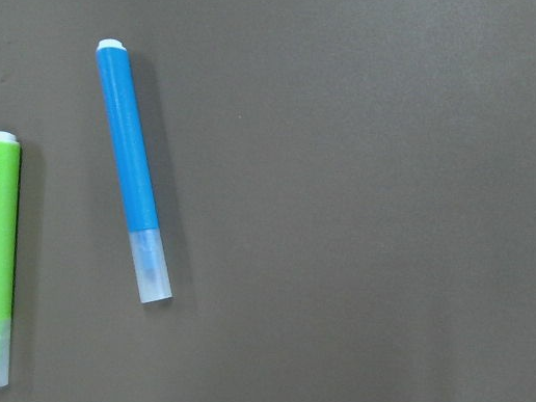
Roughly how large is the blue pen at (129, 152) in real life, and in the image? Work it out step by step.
Actual size ≈ 13.0 cm
Endpoints: (109, 39), (156, 299)
Size in pixels = √((156 − 109)² + (299 − 39)²) = 264 px
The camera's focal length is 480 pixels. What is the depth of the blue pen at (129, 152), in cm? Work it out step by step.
Distance from the camera = focal length × actual size ÷ size in pixels = 480 × 13.0 ÷ 264 = 23.6 cm
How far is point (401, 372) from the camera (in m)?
0.224
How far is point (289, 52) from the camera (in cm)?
23.3
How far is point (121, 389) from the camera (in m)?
0.244
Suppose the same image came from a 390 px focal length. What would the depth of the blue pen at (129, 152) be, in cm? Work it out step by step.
Distance from the camera = focal length × actual size ÷ size in pixels = 390 × 13.0 ÷ 264 = 19.2 cm
